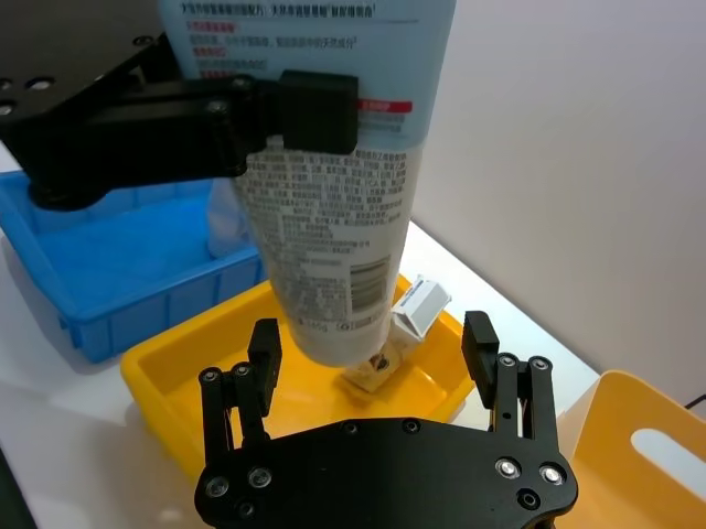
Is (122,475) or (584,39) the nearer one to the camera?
(122,475)

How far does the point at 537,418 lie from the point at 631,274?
0.422 meters

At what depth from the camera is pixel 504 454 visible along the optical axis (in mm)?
95

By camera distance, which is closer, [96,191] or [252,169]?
[96,191]

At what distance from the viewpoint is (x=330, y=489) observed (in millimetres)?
89

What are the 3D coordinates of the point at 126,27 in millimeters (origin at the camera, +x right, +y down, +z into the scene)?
(-58, -61, 110)

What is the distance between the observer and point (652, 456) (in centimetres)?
42.9

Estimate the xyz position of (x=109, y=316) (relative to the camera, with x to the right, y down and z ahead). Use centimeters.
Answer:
(-17.6, 3.8, 30.9)

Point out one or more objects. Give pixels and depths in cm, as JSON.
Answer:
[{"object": "cream carton", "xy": [418, 306], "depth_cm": 33.6}]

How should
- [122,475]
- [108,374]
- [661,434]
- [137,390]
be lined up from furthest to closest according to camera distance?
[661,434] → [108,374] → [122,475] → [137,390]

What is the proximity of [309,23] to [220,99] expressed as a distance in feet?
0.090

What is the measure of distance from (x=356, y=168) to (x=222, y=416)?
8.0cm

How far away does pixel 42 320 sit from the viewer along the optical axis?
1.160ft

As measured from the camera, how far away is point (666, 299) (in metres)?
0.443

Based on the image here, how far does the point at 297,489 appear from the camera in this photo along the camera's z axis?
8.9cm

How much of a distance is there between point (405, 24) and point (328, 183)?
0.166 ft

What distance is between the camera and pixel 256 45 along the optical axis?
103 mm

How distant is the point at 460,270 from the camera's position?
56.4 centimetres
